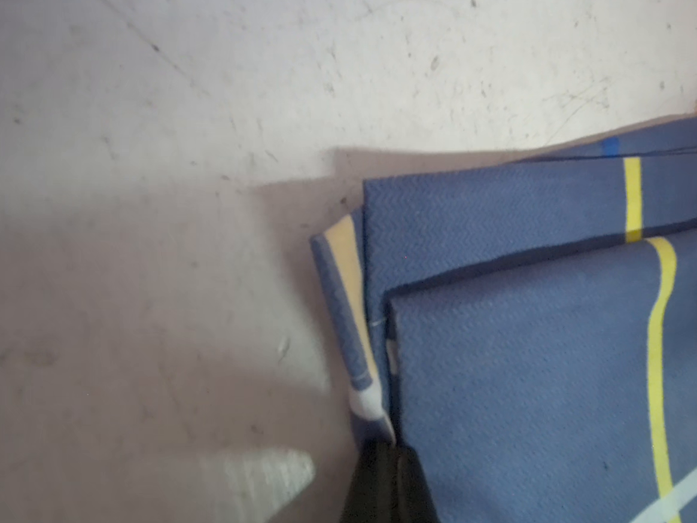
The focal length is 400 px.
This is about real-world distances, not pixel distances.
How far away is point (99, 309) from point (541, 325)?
0.102 meters

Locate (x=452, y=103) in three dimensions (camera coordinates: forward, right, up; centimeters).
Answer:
(10.1, 2.8, 3.9)

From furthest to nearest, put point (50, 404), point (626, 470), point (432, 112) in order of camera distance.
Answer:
point (626, 470) > point (432, 112) > point (50, 404)

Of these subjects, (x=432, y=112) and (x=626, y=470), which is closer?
(x=432, y=112)

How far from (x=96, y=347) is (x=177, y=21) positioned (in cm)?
5.8

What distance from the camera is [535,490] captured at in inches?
4.44

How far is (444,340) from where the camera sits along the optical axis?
9.9cm

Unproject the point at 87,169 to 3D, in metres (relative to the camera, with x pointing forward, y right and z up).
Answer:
(0.074, -0.045, 0.015)

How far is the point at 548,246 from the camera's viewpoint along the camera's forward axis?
0.367ft

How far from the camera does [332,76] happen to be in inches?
3.48

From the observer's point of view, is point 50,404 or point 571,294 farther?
point 571,294

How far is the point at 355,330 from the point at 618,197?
0.098 metres

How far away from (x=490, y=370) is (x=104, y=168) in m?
0.096

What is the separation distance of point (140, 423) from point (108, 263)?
0.029 meters

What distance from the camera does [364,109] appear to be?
0.301 ft

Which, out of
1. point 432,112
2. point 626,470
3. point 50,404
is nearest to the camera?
point 50,404

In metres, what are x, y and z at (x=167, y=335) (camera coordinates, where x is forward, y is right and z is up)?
(0.082, -0.034, -0.013)

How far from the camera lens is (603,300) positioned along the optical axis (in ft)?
0.376

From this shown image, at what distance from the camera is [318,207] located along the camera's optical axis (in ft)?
0.296

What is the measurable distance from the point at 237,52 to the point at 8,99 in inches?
1.48

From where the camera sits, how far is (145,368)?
0.081 meters

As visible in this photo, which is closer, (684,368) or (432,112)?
(432,112)

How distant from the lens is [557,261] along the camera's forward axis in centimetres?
11.1
